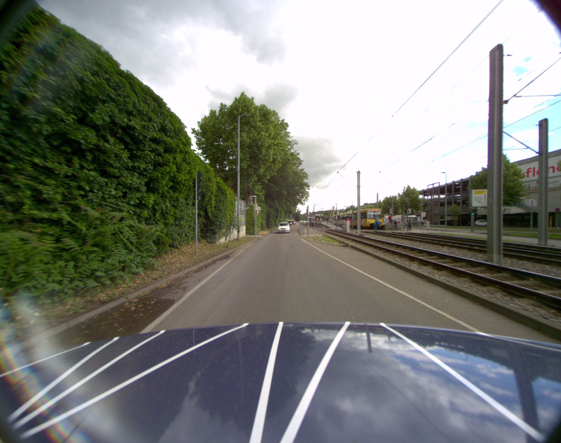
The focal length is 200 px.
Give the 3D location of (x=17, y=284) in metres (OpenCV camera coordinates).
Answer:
(-3.78, 0.87, 2.82)

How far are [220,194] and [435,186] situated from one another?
64.1 metres

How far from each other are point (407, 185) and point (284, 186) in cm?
3733

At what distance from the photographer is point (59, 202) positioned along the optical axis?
3724 millimetres

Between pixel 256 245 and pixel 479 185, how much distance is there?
120 feet

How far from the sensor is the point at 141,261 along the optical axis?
4987 mm

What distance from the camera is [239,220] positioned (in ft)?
52.2

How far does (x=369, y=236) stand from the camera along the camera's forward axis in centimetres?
1872

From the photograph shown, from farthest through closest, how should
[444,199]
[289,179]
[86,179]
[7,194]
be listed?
[444,199]
[289,179]
[86,179]
[7,194]

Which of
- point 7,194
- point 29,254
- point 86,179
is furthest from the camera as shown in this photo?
point 86,179

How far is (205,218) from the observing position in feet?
37.8

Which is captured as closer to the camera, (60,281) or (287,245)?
(60,281)

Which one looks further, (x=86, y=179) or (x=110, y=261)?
(x=110, y=261)

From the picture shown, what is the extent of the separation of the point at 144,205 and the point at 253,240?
11.5 m

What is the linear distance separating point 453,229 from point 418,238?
23.0m

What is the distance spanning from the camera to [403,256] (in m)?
7.75

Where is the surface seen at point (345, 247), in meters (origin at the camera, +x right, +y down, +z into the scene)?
(3.75, 1.36, 11.46)

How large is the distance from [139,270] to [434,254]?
34.7 ft

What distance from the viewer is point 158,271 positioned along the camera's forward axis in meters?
5.85

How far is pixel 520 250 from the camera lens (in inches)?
381

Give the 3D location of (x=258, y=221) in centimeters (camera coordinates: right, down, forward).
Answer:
(-287, -30, 2495)

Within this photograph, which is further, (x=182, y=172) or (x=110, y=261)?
(x=182, y=172)

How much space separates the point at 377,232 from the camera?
25.4 m
